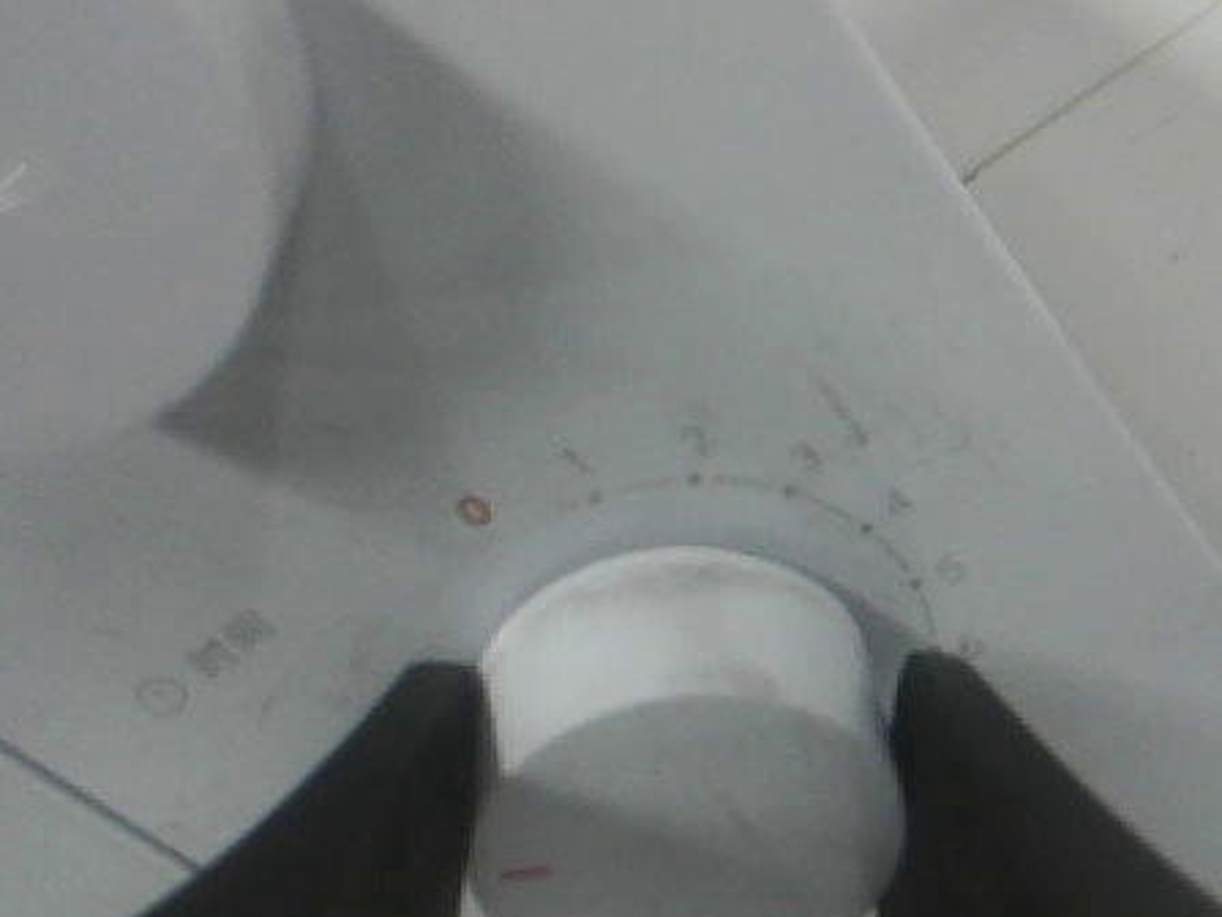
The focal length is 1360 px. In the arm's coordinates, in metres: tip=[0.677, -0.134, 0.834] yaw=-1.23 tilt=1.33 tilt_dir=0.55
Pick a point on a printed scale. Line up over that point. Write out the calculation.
Printed scale: pixel (705, 459)
Spot straight below the gripper: (679, 760)
Error right in the picture ≈ 0.018 m
Error up in the picture ≈ 0.009 m
Picture right, in the arm's axes = (cos(yaw), sin(yaw)) = (cos(-1.23), sin(-1.23)) = (0.334, -0.942)
Picture up, in the arm's axes = (-sin(yaw), cos(yaw)) = (0.942, 0.334)
Move = error right * picture right + error up * picture up = 0.018 * (0.334, -0.942) + 0.009 * (0.942, 0.334) = (0.014, -0.014) m
Goal = tip + move = (0.677, -0.134) + (0.014, -0.014) = (0.691, -0.148) m
Length of the move = sqrt(0.014^2 + (-0.014)^2) = 0.01980 m
Lined up before the move (within 0.02 m)? 0.01980 < 0.02, so yes
